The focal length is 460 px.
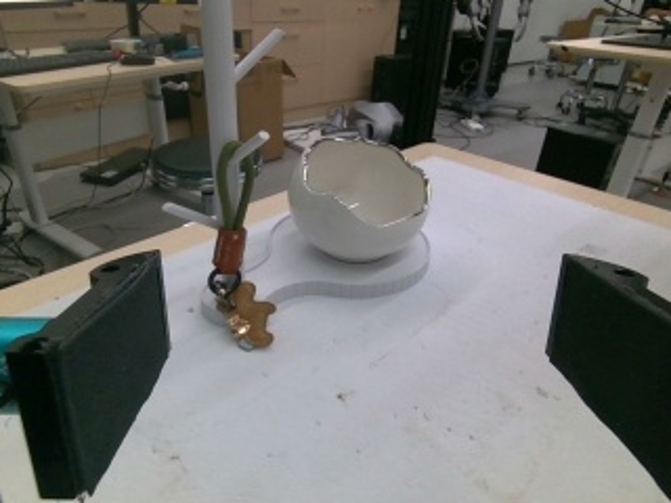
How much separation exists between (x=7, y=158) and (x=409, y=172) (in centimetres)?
253.8

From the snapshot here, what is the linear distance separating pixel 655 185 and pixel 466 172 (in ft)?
7.68

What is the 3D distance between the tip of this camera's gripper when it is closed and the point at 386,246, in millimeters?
306

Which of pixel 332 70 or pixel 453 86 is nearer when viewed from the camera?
pixel 332 70

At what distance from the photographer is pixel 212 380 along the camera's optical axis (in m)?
0.33

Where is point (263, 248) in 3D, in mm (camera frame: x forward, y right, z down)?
(465, -75, -3)

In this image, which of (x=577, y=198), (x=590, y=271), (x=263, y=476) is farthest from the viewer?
(x=577, y=198)

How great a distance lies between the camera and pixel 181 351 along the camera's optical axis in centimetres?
35.1

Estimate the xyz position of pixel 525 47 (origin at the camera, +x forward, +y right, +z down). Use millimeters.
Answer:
(4461, 1823, -1973)

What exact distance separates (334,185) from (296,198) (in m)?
0.07

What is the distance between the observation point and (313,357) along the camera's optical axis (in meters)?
0.35

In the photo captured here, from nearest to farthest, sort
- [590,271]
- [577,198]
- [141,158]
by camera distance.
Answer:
[590,271], [577,198], [141,158]

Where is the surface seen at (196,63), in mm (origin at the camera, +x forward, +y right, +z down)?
(1490, -466, -625)

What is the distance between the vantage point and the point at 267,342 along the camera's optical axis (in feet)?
1.18

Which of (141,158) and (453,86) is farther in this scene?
(453,86)

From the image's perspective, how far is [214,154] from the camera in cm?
32.3

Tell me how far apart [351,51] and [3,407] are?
3600 millimetres

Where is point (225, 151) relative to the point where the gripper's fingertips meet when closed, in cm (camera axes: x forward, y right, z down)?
(20.1, -8.1, -7.7)

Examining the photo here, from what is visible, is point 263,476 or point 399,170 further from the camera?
point 399,170

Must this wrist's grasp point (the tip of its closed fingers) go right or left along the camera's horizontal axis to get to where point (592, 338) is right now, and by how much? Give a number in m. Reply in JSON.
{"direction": "right", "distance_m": 0.044}

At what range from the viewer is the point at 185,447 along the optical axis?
0.917 feet

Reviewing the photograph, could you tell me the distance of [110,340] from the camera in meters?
0.07

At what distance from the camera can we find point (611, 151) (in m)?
2.04

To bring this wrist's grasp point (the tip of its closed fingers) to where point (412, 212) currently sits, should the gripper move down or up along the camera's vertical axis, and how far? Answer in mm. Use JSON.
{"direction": "up", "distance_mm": 45}

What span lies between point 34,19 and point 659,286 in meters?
2.57

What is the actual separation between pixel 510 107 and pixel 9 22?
3.39 meters

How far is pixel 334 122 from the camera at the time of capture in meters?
3.03
